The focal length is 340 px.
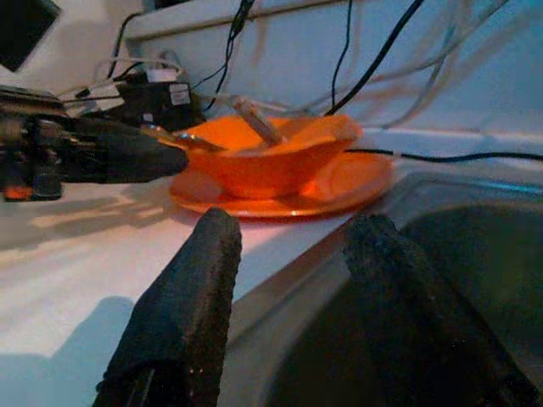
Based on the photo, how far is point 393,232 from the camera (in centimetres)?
8.7

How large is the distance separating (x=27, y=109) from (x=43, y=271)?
0.103 m

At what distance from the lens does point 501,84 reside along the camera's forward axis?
1.131ft

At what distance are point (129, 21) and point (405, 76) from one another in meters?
0.570

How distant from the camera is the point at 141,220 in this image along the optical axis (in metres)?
0.287

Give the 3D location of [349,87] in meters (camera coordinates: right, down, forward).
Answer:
(0.105, -0.146, 0.442)

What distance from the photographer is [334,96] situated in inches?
17.81

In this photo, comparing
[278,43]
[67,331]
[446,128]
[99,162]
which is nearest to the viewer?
[67,331]

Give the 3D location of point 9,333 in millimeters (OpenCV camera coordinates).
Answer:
(-129, 67, 169)

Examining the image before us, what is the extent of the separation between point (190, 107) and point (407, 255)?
0.585 metres

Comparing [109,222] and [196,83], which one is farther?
[196,83]

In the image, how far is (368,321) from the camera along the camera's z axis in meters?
0.085

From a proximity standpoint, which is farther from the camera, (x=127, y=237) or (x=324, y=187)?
(x=324, y=187)

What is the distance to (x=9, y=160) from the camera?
0.199m

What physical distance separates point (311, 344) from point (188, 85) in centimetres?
54.8

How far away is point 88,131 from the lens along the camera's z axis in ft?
0.746

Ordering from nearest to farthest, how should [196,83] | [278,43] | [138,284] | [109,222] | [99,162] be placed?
[138,284] < [99,162] < [109,222] < [278,43] < [196,83]

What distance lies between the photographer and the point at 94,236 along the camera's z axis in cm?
26.6

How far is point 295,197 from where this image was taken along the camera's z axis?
28.6 cm

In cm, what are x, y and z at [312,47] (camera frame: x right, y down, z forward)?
(5.9, -20.8, 46.2)

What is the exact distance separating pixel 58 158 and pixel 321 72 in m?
0.358

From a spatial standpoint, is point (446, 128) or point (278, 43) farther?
point (278, 43)

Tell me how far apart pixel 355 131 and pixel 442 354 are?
0.245 metres
